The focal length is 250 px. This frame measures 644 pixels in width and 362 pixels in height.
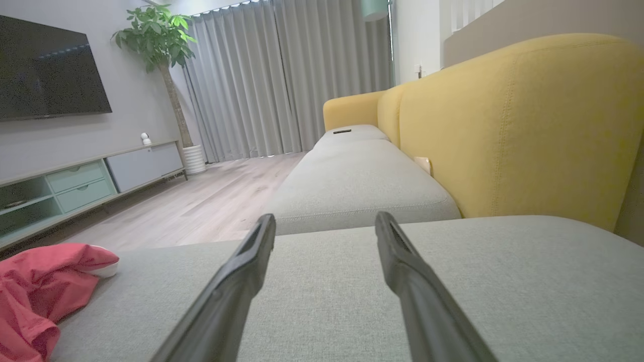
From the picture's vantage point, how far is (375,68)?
335.5 cm

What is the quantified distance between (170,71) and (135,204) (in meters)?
2.034

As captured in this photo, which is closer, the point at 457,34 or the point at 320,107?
the point at 457,34

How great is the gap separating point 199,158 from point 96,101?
48.85 inches

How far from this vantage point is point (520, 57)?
1.532 ft

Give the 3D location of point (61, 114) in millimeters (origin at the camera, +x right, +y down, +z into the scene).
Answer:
(-2130, -705, 1920)

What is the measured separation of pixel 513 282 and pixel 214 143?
4257 millimetres

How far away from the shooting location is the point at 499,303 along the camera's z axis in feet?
0.826

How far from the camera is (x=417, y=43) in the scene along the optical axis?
2028 millimetres

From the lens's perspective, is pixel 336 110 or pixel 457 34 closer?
pixel 457 34

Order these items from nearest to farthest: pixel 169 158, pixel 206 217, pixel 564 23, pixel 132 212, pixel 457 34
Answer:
pixel 564 23
pixel 457 34
pixel 206 217
pixel 132 212
pixel 169 158

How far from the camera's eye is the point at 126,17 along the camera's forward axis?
267.7 centimetres

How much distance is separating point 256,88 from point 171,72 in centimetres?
113.7

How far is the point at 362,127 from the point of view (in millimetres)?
2266

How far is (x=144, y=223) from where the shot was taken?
5.824ft

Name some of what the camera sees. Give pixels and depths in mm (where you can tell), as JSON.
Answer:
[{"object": "leafy plant", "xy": [155, 34], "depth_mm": 2681}, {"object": "dark TV", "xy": [46, 76]}]

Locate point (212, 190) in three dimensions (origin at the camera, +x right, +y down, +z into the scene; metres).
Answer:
(-1.043, -0.099, 2.351)

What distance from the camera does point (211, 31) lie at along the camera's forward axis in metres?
3.389
